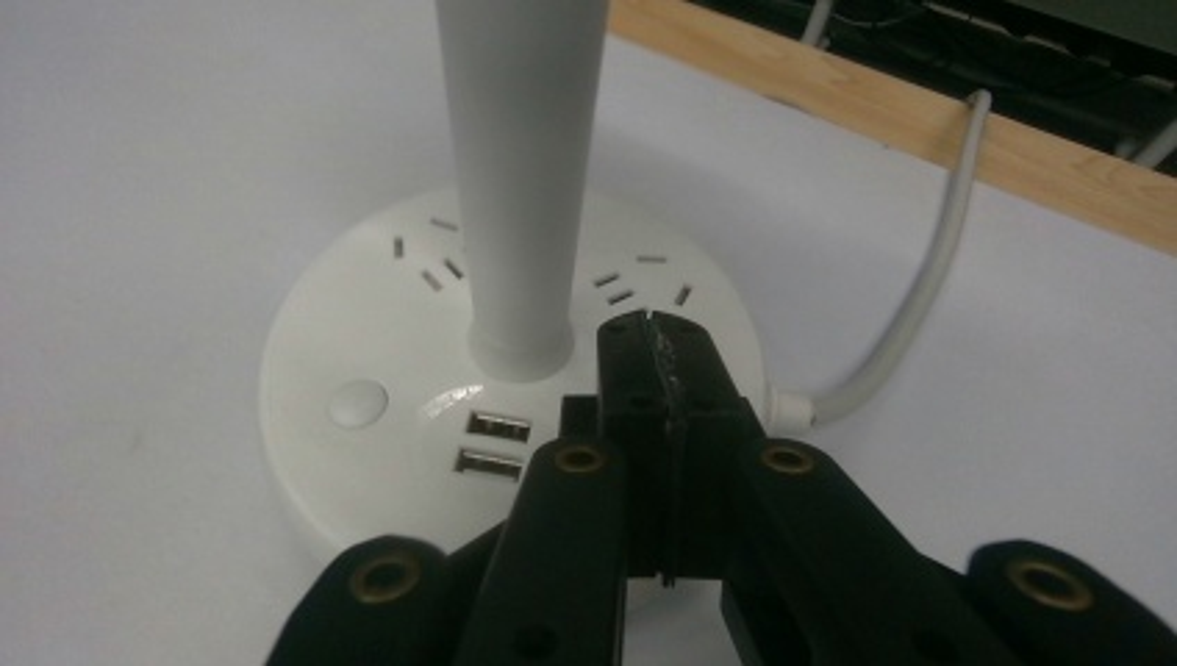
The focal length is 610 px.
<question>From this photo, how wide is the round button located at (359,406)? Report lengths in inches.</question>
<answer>0.5 in</answer>
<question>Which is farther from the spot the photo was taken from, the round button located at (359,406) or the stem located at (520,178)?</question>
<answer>The round button</answer>
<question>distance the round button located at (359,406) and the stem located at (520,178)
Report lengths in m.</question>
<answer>0.064 m</answer>
